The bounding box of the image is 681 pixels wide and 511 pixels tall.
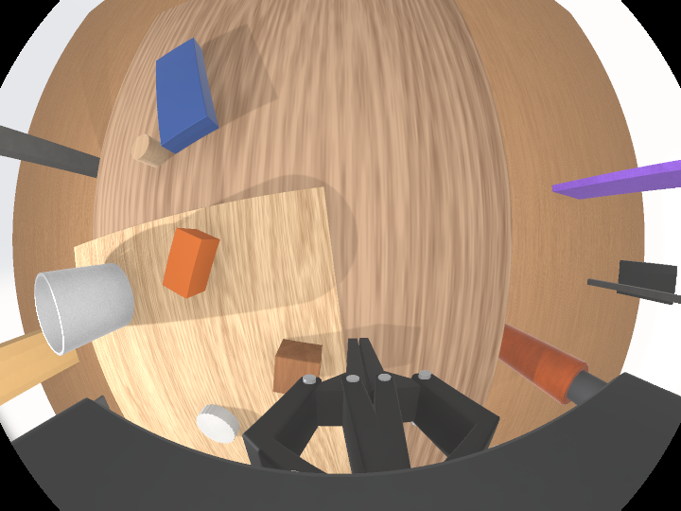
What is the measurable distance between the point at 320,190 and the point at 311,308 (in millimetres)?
108

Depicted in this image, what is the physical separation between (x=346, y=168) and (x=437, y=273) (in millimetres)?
134

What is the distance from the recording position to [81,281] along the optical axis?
0.133m

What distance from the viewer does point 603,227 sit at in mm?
1158

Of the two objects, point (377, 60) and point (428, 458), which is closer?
point (377, 60)

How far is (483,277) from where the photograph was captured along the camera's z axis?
22.3 cm

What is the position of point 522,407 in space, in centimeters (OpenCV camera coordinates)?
(145.7, 121.5, 120.6)

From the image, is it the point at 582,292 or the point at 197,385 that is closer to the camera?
the point at 197,385

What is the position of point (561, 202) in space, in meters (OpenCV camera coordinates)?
(1.554, -0.369, 1.114)

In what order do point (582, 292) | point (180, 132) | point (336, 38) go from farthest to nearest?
point (582, 292)
point (336, 38)
point (180, 132)

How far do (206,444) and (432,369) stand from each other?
1.071 ft

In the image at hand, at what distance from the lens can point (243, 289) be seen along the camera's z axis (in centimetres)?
21.1

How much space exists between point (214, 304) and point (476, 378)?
31.3 centimetres

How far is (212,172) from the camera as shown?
204 mm

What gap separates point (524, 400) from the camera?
120.2 centimetres

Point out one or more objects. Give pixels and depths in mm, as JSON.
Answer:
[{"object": "mug", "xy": [94, 302], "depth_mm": 141}, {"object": "block", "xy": [295, 363], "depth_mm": 179}, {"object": "cap", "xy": [218, 423], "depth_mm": 200}, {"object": "cylinder", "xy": [148, 150], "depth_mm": 168}]

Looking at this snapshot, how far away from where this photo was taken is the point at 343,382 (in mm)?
72

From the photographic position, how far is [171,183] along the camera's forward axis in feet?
0.663
